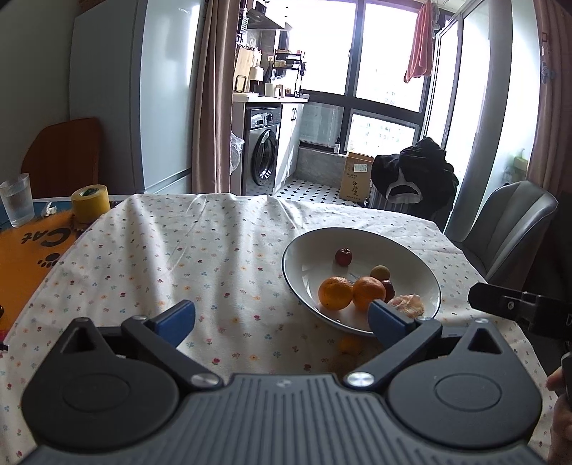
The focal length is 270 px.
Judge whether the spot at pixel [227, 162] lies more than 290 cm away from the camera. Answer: no
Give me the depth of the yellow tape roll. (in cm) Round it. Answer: Somewhere near 40 cm.
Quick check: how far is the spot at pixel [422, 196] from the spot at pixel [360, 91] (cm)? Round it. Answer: About 186 cm.
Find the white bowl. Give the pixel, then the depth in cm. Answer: [311, 250], 37 cm
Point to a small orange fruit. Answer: [350, 345]
